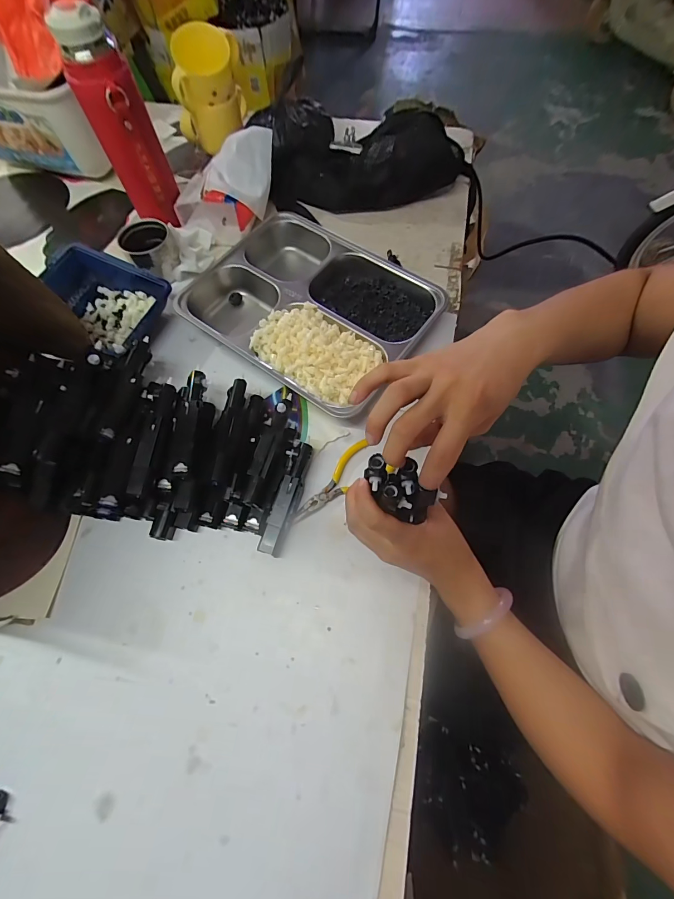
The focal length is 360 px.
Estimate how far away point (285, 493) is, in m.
0.371
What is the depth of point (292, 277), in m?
0.430
